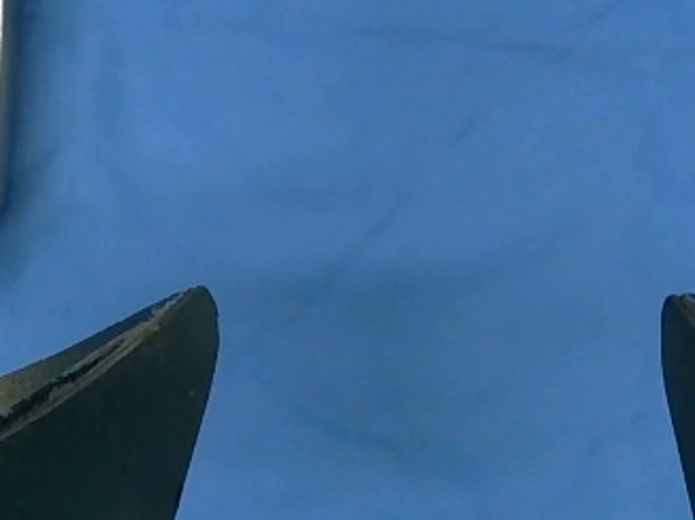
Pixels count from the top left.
Q1. Please verify whether the lens is less than 60 cm from the point at (x=568, y=303). (yes/no)
A1. Yes.

Q2. How far does the camera sit from the point at (x=693, y=54)?
A2. Approx. 32.2 cm.

Q3. I want to know how far the point at (x=103, y=60) is from the camera.
A3. Approx. 30.4 cm.

Q4. From where this photo was taken, how far away is the point at (x=69, y=201)?
A4. Approx. 30.8 cm.

Q5. Tell me if the point at (x=327, y=501) is nearer to the camera than 50 cm. (yes/no)
A5. Yes.

Q6. What depth would a depth sensor at the camera report for the point at (x=214, y=391)?
A6. Approx. 32.1 cm.

Q7. what is distance of the point at (x=470, y=395) to the camera
A7. Approx. 32.9 cm.

Q8. Tell me how far it is between the point at (x=69, y=201) and the point at (x=327, y=501).
A8. Approx. 14.5 cm.

